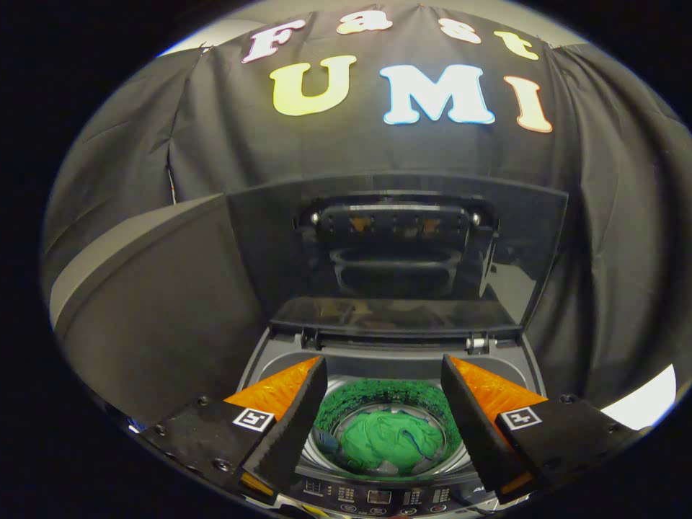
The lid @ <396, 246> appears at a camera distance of 22.7 centimeters.
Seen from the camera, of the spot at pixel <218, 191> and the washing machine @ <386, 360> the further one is the spot at pixel <218, 191>.
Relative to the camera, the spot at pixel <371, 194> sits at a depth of 21.1 centimeters.
